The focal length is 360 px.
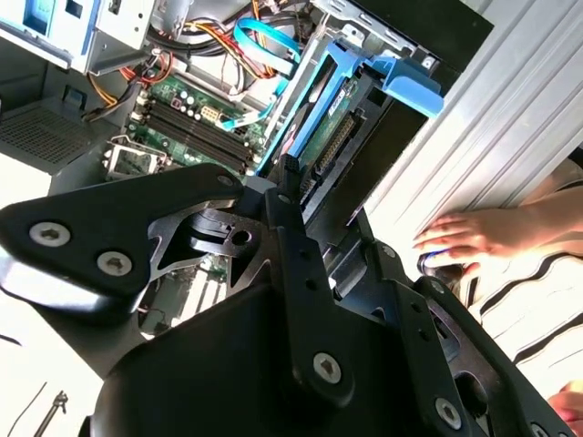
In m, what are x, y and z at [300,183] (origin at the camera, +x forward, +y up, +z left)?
(0.146, 0.013, -0.004)

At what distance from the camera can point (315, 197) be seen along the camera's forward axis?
0.463ft

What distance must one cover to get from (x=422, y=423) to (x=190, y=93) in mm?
426

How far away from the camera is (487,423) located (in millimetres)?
87

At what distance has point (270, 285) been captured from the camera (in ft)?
0.29

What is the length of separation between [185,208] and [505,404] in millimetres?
93

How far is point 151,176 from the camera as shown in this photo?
0.10m

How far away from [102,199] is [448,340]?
10.2 cm

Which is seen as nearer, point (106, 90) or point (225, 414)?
point (225, 414)

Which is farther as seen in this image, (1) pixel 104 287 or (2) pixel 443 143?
(2) pixel 443 143

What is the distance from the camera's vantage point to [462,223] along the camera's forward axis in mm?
493

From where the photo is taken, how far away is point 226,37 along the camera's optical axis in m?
0.34

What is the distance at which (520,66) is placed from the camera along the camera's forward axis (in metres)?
0.42

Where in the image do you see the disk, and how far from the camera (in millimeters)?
(332,109), 150 millimeters

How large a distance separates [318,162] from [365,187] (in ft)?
0.07

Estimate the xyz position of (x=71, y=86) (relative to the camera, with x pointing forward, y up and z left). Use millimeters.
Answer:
(430, 158, 264)

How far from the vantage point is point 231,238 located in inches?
4.59

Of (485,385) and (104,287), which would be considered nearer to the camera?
(104,287)
